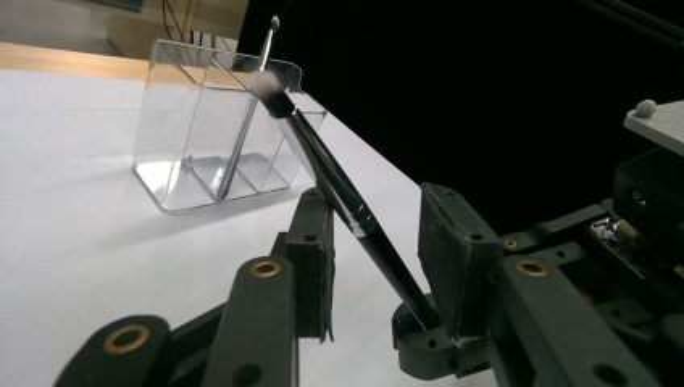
Range to the spot at pixel <181, 237>? Answer in meters.
0.235m
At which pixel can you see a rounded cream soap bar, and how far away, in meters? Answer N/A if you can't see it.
N/A
Give me the depth of the spot at pixel <99, 221>. Answer in meters.
0.216m
What distance separates the black makeup brush @ <339, 183> from the camera? Answer in meters. Answer N/A if you can't see it.
0.084m
